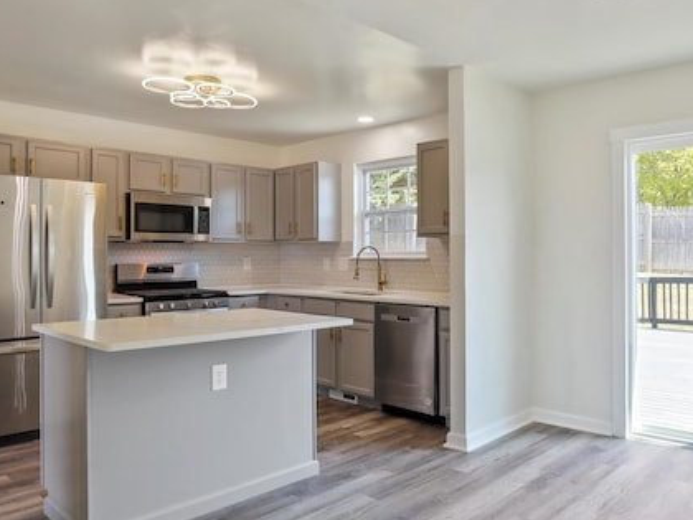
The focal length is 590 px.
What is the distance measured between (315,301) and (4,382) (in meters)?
2.30

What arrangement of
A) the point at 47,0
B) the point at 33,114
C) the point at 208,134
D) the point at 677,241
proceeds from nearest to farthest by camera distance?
the point at 47,0
the point at 677,241
the point at 33,114
the point at 208,134

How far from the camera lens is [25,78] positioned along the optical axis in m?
4.23

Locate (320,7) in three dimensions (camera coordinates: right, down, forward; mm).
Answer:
(-118, -1235, 2911)

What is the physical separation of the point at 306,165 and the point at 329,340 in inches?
72.4

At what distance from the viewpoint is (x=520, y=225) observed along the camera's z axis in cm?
420

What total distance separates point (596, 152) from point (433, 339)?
174 cm

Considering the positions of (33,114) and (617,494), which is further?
(33,114)

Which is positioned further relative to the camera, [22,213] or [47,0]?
[22,213]

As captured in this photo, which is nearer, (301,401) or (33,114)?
(301,401)

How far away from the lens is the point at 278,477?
321cm

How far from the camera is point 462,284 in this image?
3739 mm

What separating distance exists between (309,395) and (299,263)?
3.20 m

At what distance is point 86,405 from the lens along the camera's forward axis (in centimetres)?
263

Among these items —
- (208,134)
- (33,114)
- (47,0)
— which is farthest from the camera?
(208,134)

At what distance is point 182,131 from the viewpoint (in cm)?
594

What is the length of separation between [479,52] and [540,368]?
90.7 inches

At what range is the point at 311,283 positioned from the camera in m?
6.34

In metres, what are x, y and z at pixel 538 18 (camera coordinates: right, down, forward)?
(0.99, -1.24, 2.94)

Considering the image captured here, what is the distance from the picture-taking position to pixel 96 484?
263 cm

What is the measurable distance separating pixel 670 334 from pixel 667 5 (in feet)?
6.81

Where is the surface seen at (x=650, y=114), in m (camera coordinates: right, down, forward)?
(2.00, -0.95, 3.69)

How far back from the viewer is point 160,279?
569 centimetres
